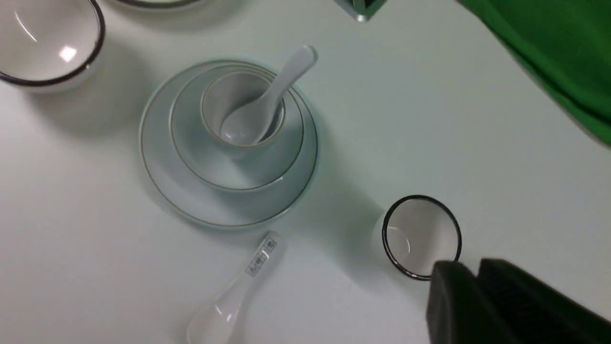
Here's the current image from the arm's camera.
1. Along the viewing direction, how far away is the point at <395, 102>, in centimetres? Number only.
52
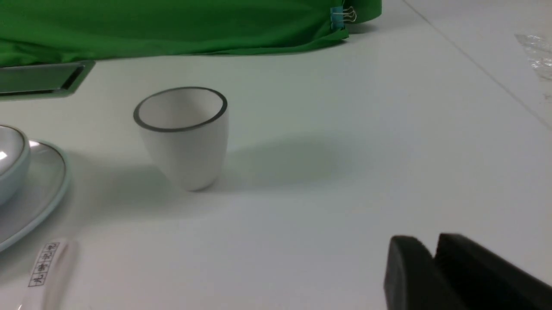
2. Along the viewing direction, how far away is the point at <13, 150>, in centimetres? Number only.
35
